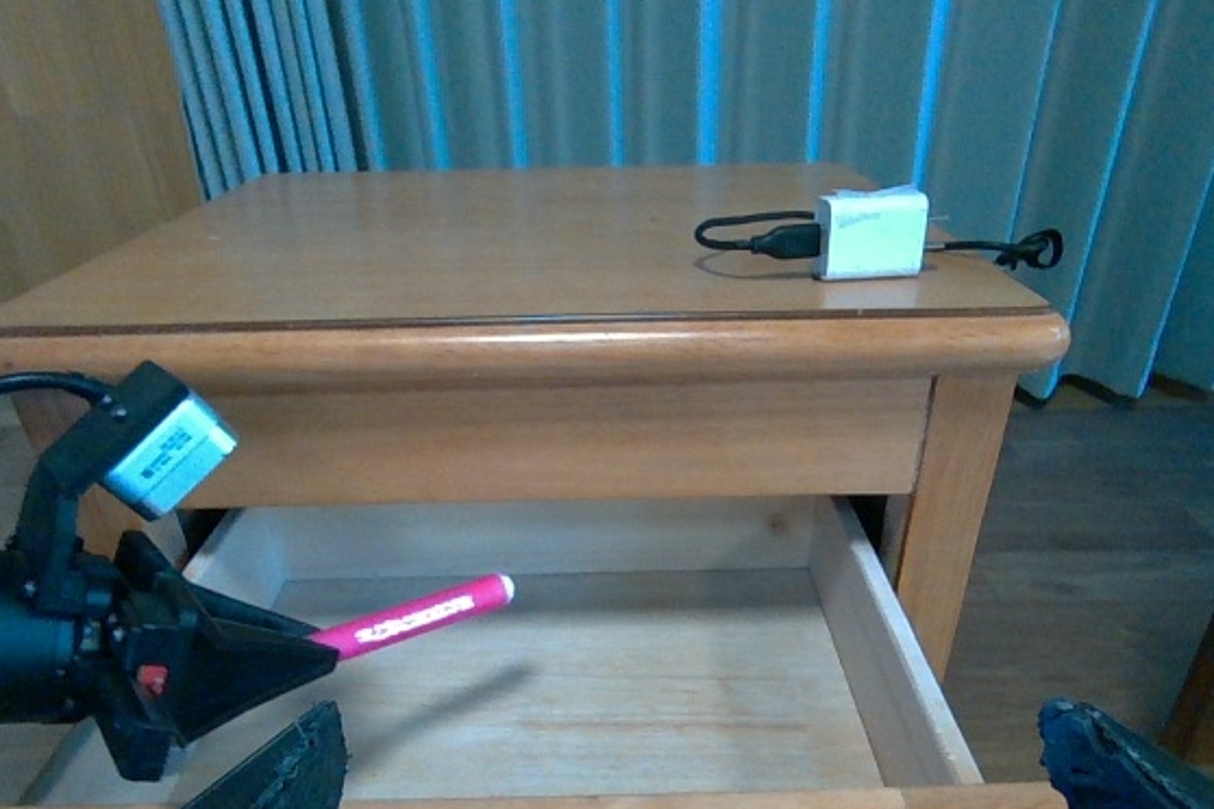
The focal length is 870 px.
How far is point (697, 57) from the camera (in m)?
1.322
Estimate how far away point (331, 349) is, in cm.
36.0
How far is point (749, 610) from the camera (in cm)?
51.9
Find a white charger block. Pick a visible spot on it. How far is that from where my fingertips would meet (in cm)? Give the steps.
Where the fingertips would meet: at (682, 725), depth: about 10.0 cm
White charger block: at (871, 227), depth: about 39.9 cm
Forward = object depth - fingertip depth = 39.9 - 10.0 = 29.9 cm
Right of the fingertips: about 11.1 cm
Down from the fingertips: about -16.3 cm
Straight-line distance = sqrt(forward^2 + right^2 + down^2) = sqrt(29.9^2 + 11.1^2 + (-16.3)^2) = 35.8 cm
